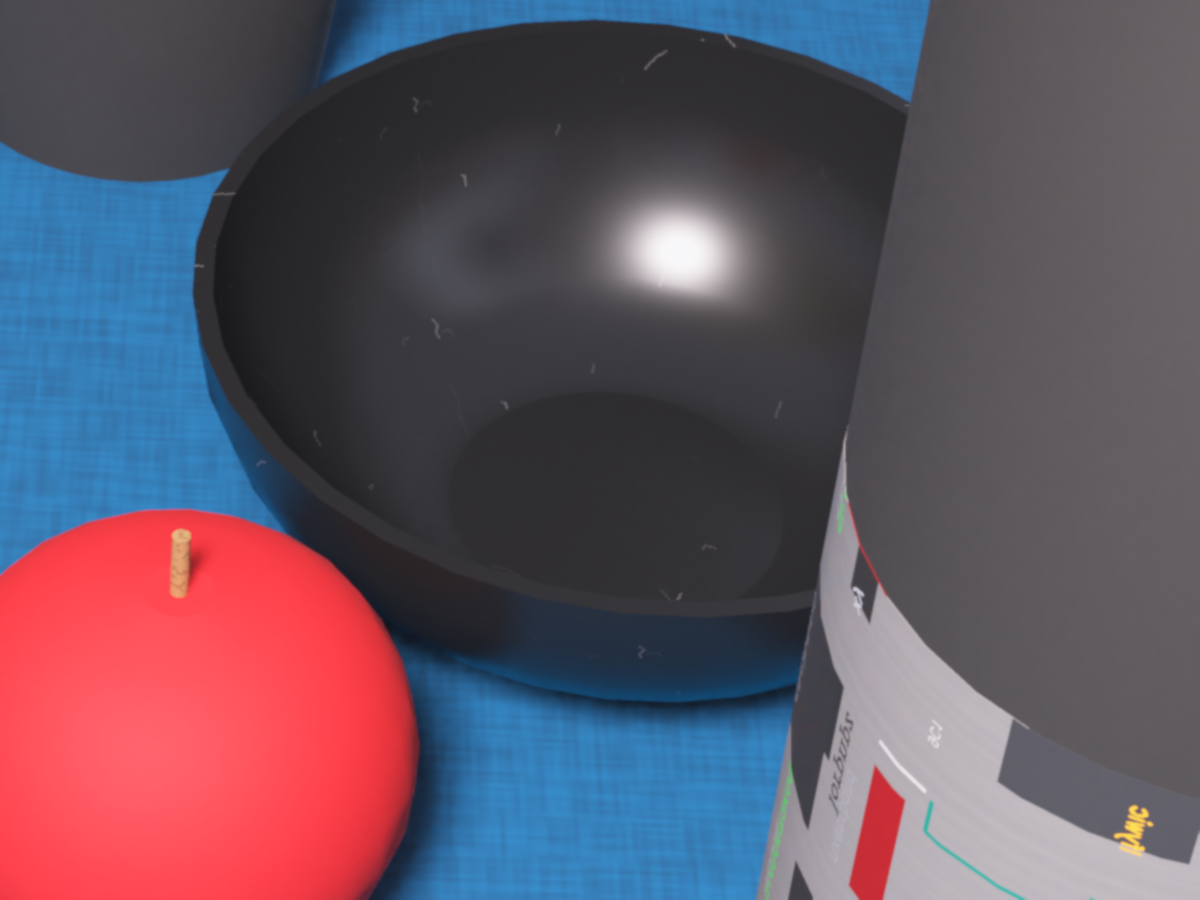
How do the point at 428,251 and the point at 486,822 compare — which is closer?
the point at 486,822

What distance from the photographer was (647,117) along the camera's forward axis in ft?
2.18

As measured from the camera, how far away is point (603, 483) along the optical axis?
2.108ft

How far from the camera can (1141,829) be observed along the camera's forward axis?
402mm

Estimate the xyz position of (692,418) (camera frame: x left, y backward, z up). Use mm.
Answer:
(-15, -656, 5)

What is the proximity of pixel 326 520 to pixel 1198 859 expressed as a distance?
0.20m

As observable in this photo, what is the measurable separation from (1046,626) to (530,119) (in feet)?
0.93

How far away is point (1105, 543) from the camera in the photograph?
382mm

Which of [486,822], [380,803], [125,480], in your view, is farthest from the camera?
[125,480]

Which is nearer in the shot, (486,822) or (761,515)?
(486,822)

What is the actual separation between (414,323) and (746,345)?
0.06 metres

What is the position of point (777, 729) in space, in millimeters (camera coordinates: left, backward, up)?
(-27, -613, -42)

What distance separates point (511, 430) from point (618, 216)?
44 mm

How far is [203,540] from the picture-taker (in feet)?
1.78

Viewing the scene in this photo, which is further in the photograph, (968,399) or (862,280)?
(862,280)

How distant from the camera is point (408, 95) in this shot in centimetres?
64.9

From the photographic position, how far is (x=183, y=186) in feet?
2.27

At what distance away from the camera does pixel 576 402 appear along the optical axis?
65.6 cm

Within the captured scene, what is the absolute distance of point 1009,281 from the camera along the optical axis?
1.232ft

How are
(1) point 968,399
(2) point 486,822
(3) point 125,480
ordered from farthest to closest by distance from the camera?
(3) point 125,480 > (2) point 486,822 > (1) point 968,399

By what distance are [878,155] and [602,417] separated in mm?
61

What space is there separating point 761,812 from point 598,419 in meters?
0.08

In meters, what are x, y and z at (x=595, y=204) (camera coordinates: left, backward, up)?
(0.001, -0.668, 0.040)
